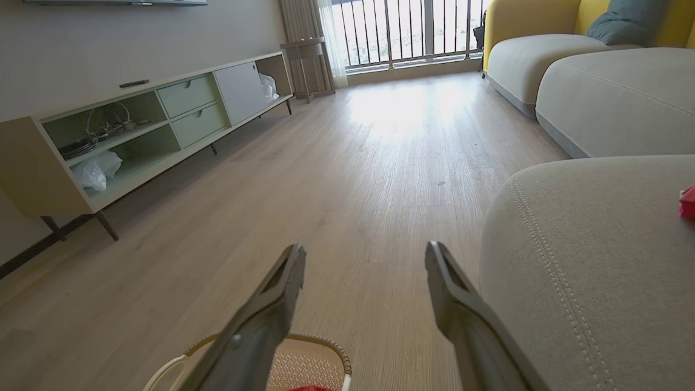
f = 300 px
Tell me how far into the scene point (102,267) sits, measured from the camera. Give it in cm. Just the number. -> 104.6
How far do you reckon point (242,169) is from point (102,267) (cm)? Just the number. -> 75.7
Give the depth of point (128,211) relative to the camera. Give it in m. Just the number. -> 1.398
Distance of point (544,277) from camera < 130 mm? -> No
